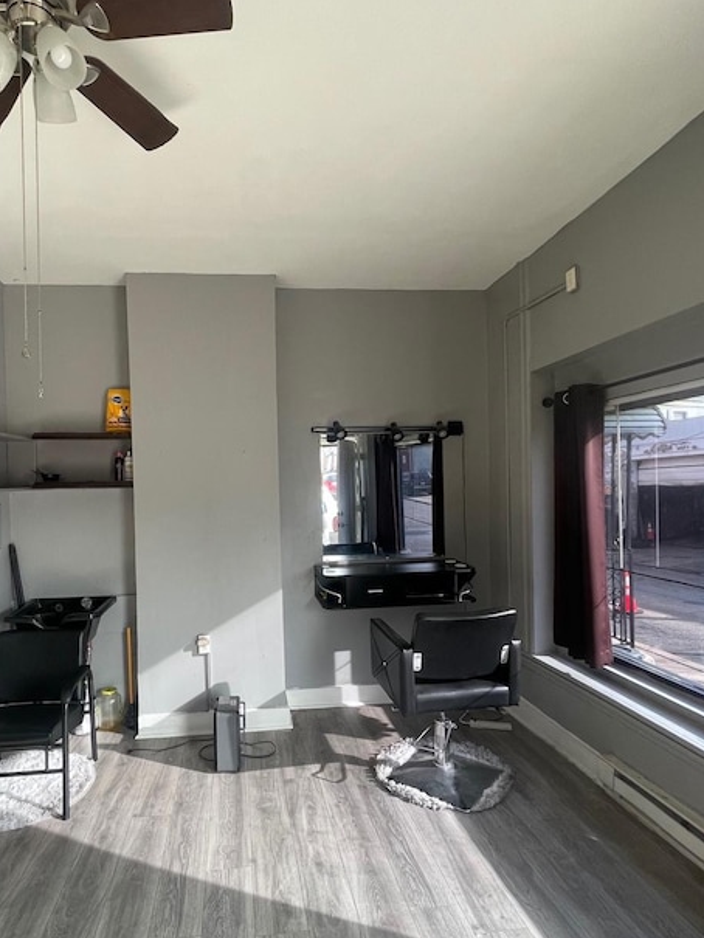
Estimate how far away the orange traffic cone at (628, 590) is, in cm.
281.7
